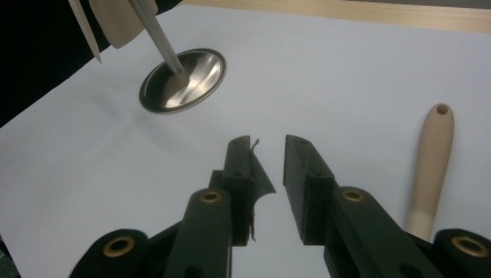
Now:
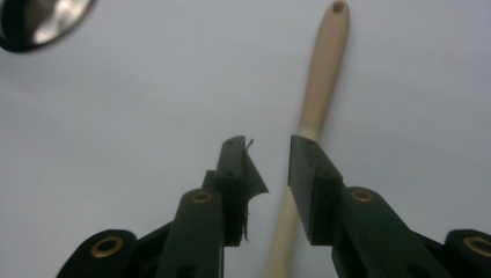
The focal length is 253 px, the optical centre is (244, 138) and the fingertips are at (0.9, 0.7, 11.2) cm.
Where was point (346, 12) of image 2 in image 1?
[450, 115]
